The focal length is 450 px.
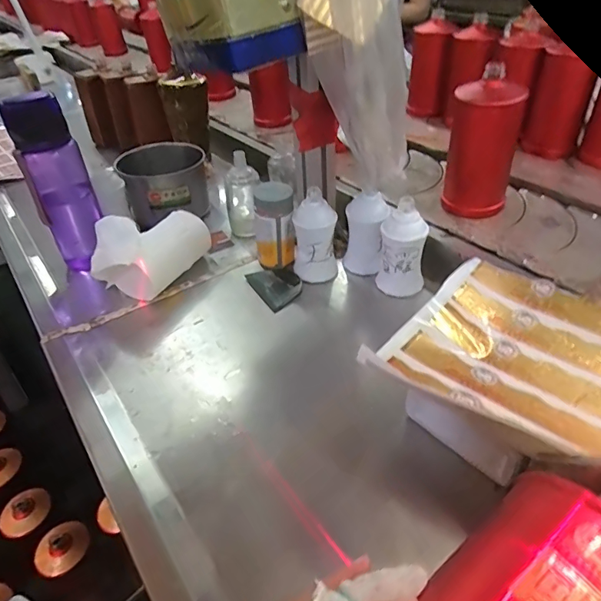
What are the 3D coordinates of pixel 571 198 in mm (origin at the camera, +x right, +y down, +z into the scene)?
(396, -149, 665)

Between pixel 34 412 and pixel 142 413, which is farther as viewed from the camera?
pixel 34 412

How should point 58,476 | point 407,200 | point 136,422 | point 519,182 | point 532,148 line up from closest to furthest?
1. point 136,422
2. point 407,200
3. point 519,182
4. point 532,148
5. point 58,476

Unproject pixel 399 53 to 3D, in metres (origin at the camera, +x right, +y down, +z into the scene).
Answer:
(0.099, -0.247, 0.455)

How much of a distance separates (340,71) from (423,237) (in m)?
0.20

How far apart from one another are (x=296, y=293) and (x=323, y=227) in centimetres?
9.1

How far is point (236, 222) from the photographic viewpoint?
0.70 meters

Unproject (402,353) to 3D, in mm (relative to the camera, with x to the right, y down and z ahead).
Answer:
(90, 47, 401)

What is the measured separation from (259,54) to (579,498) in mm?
414

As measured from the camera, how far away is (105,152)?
100.0 centimetres

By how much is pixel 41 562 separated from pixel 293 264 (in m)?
0.62

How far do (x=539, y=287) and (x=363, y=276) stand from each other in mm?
222

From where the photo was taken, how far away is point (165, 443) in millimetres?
424

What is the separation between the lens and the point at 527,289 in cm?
47.8

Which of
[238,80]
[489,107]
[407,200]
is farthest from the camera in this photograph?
[238,80]

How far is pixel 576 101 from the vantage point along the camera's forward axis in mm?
745

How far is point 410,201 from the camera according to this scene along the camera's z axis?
0.52 meters

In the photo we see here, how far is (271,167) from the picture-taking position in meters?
0.70

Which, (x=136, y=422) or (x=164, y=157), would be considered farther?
(x=164, y=157)

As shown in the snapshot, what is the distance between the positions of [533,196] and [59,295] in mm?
719

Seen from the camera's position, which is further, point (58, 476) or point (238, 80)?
point (238, 80)

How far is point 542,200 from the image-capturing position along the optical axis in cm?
66.9

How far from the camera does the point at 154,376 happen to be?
0.49 metres
